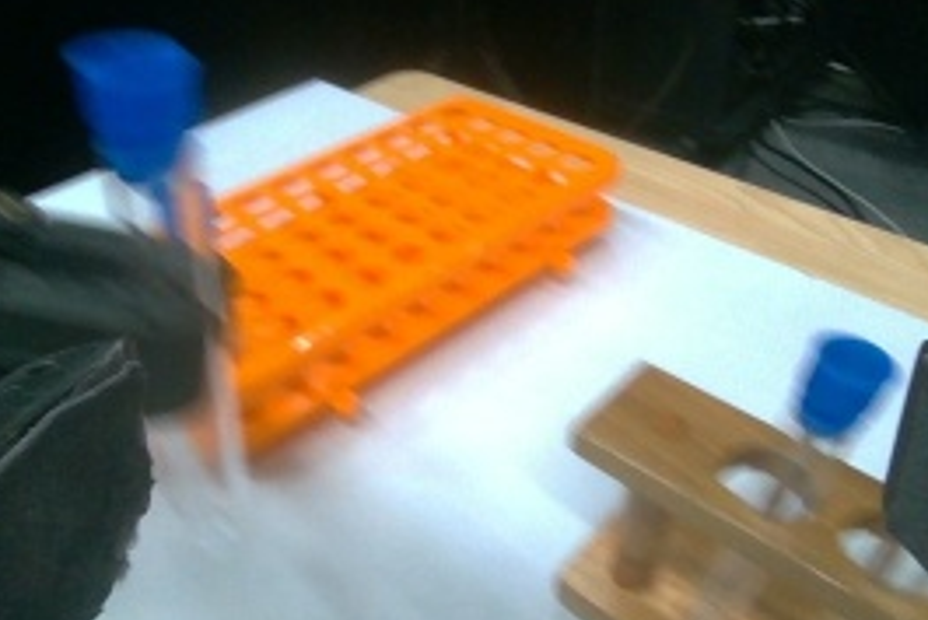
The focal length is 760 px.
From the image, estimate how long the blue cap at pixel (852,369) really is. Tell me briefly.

21 mm, roughly.

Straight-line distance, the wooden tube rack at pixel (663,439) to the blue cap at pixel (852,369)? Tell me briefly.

Close to 51 mm.

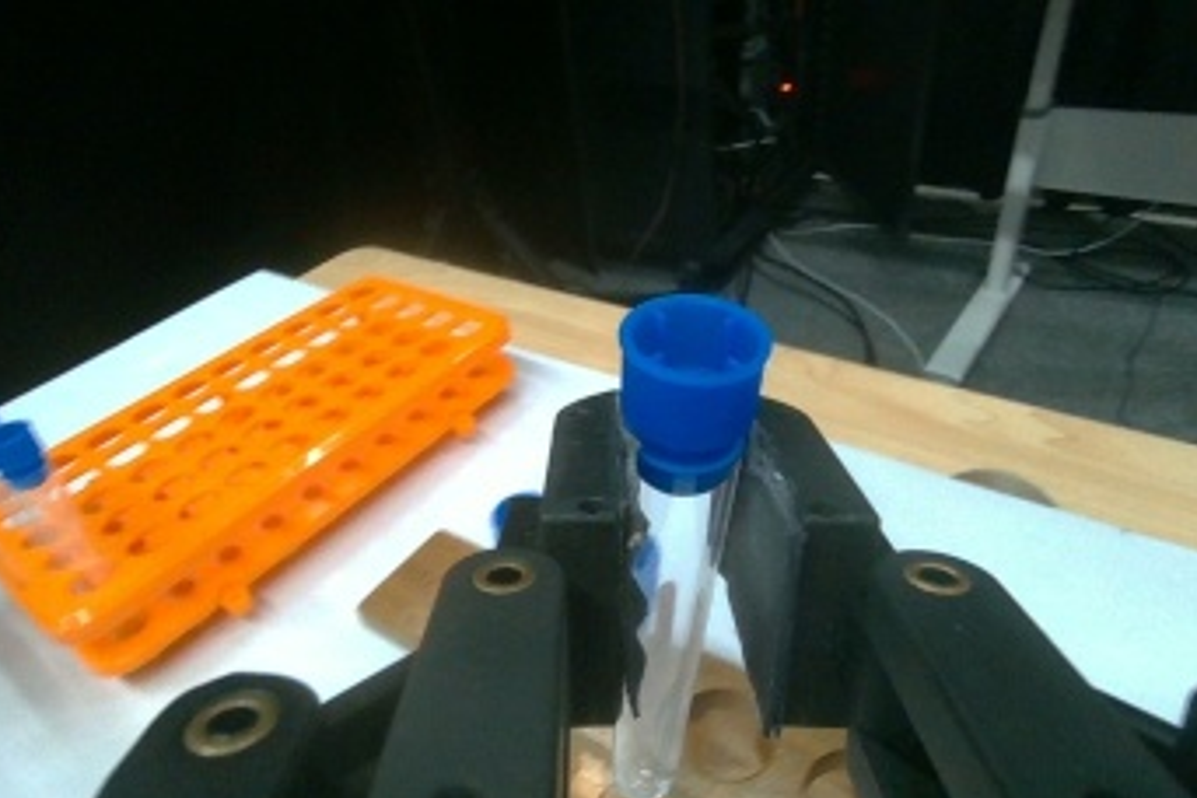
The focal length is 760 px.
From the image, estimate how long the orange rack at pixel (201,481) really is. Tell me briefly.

235 mm, roughly.

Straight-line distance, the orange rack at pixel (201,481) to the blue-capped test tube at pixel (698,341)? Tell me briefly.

Close to 303 mm.

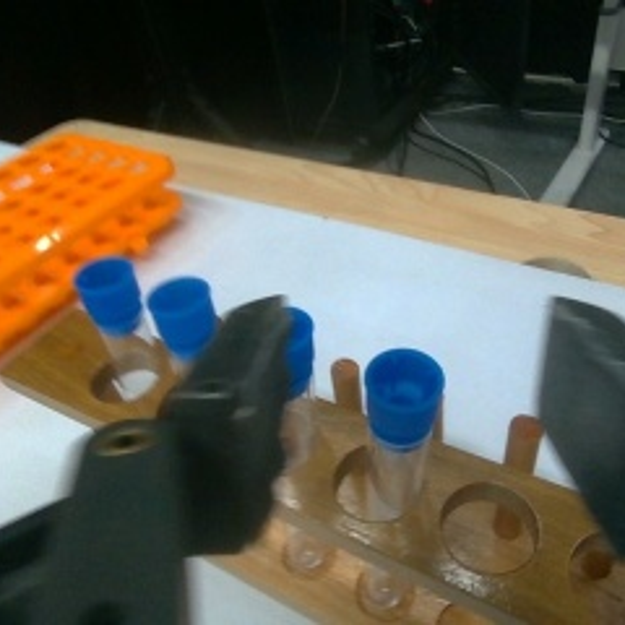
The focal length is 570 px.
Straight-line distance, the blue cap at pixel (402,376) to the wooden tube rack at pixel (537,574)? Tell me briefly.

Close to 53 mm.

